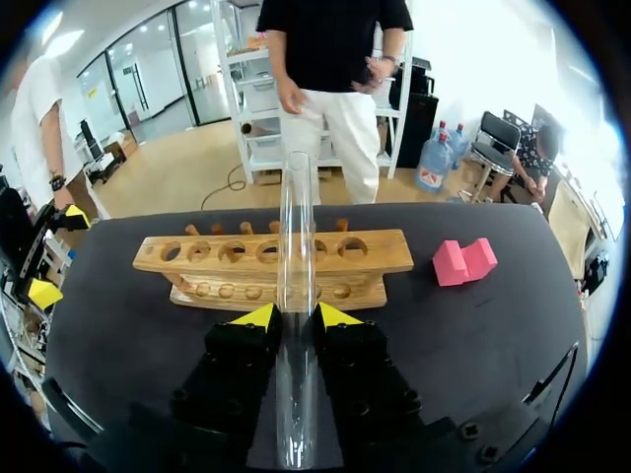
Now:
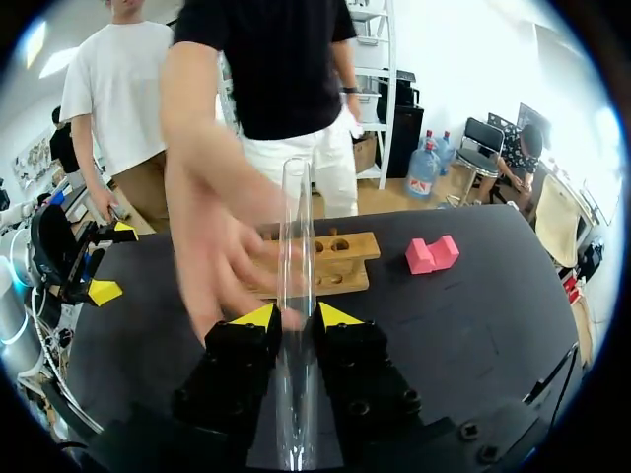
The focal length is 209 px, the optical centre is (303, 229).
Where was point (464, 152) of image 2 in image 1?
[480, 146]
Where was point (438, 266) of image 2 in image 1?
[471, 277]
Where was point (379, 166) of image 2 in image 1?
[389, 153]
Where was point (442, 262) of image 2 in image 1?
[476, 272]
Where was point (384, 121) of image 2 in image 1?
[396, 107]
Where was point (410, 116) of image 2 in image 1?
[424, 105]
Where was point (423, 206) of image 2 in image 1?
[432, 199]
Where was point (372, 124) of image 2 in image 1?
[384, 109]
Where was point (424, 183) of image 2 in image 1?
[435, 175]
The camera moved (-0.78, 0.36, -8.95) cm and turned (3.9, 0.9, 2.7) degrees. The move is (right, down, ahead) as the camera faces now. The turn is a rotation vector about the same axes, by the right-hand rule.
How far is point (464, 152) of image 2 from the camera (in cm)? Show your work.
Match in image 1: (480, 146)
Lens distortion: too large to triangulate
Depth by eye ~ 104.3 cm
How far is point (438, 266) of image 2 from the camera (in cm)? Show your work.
Match in image 1: (471, 277)
Lens distortion: too large to triangulate
Depth by eye ~ 28.4 cm
